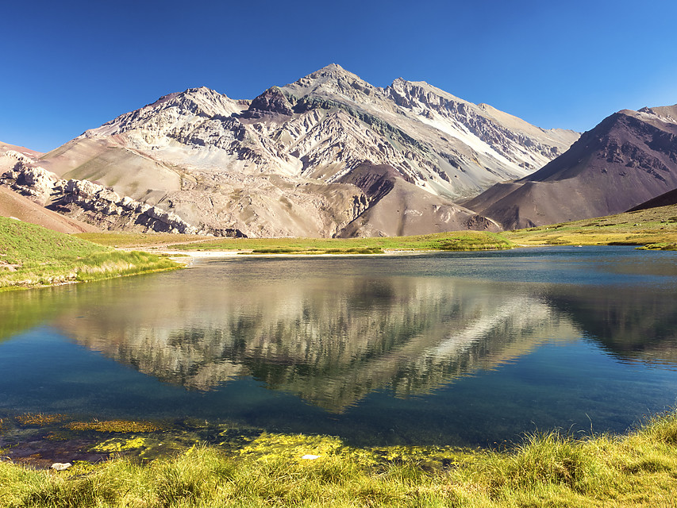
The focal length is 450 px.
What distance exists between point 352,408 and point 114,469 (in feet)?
24.1

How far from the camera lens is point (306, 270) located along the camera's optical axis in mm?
71354

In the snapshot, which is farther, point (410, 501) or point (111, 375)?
point (111, 375)

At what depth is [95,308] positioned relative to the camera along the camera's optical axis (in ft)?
116

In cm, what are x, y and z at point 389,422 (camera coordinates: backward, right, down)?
(-1295, 151, 491)

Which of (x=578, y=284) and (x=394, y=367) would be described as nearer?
(x=394, y=367)

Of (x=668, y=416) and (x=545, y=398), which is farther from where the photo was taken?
(x=545, y=398)

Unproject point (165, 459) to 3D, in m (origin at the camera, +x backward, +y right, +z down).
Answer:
(-10.45, -3.92, 4.70)

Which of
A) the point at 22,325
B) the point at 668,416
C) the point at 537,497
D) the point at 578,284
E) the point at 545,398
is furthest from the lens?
the point at 578,284

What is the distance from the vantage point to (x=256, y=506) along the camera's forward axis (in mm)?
7120

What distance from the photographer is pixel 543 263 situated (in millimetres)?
75297

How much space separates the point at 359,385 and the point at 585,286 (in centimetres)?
3624

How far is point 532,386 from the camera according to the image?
1589 centimetres

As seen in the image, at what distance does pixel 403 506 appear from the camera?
7.11m

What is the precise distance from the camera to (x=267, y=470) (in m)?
8.89

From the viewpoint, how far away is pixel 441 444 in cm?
1133

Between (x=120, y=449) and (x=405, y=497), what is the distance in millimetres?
7776

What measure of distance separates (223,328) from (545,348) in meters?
18.0

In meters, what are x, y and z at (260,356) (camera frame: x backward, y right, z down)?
(-21.04, -3.56, 4.80)

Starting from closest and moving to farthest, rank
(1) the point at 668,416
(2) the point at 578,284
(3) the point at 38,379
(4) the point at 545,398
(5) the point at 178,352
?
(1) the point at 668,416
(4) the point at 545,398
(3) the point at 38,379
(5) the point at 178,352
(2) the point at 578,284

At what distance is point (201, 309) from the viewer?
34.1 meters

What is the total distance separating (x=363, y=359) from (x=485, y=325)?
10.3m

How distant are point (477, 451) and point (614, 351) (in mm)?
13338
